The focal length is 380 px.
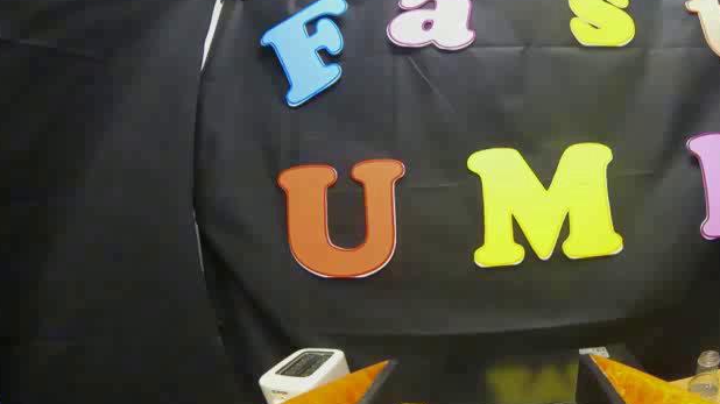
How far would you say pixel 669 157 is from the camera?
0.616 metres

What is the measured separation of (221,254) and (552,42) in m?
0.982

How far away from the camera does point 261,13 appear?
97.3 cm

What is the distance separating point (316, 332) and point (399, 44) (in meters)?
0.797

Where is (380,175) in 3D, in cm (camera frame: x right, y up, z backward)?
(4.4, 6.6, -82.1)

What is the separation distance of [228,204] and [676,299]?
1.069m

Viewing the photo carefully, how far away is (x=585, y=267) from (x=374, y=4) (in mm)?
904

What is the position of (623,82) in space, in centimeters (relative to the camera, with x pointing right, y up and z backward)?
(58.8, 33.3, -66.3)

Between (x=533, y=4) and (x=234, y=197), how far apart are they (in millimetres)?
907

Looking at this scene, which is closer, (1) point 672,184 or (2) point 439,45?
(1) point 672,184

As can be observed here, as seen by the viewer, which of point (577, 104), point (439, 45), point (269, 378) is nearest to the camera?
point (269, 378)

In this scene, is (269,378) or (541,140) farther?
(541,140)

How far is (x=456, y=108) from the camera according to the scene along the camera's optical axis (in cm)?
78.5

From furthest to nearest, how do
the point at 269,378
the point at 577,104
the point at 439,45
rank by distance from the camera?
the point at 439,45 > the point at 577,104 > the point at 269,378

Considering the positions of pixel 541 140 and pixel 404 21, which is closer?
pixel 541 140

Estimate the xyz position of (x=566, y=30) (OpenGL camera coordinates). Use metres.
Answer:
(0.462, 0.486, -0.711)

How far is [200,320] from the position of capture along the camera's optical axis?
32.49 inches

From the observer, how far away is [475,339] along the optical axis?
716 mm

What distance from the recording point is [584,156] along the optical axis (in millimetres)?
689

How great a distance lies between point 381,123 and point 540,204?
16.11 inches

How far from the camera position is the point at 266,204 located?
89.1 cm

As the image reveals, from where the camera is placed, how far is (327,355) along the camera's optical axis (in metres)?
0.701

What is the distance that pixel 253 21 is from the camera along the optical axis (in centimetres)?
97.5
